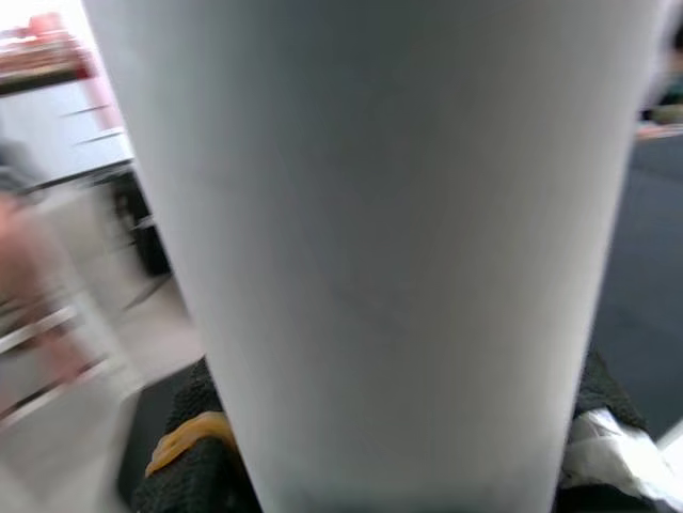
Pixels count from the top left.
Determine whether pixel x=324, y=369 is located at a distance greater than 2.5 cm from the camera. Answer: yes
Please give distance of pixel x=191, y=193 from pixel x=333, y=393. Give it in cm. Tell me briefly. Answer: Somewhere around 2.8 cm.
Depth to pixel x=191, y=193, please. Give it in cm. Answer in a sentence. Answer: It's about 4.6 cm away.
How much distance separates the camera from pixel x=408, y=439? Give it in cm. Tell me briefly. Answer: About 5.6 cm.
If you measured straight from pixel x=481, y=439 to pixel x=110, y=32 with a ruler, what would you get? Give it in cm. Tell me briefly. Answer: Close to 6.4 cm.
Quick one: depth of pixel x=110, y=32? Give it in cm. Answer in a sentence. Answer: The camera is 4.2 cm from pixel x=110, y=32.
